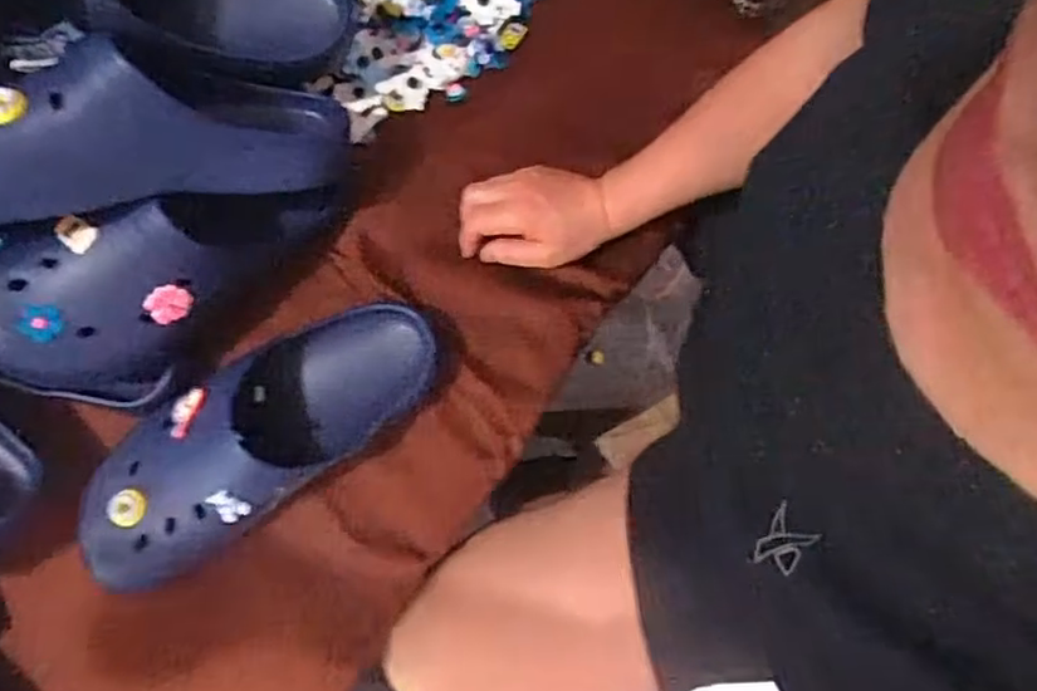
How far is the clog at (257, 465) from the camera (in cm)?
57.6
